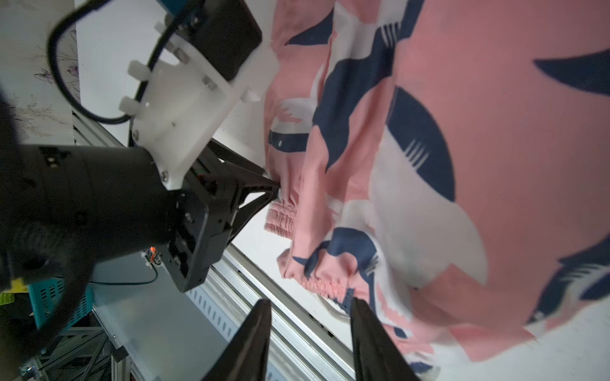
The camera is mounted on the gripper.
the garment located at (437, 107) left-right offset from the gripper axis:
55 mm to the right.
Wrist-cam up/down from the tool axis toward the garment located at (437, 107):
Up.
TCP to the garment located at (437, 107) along tool axis:
32 mm.
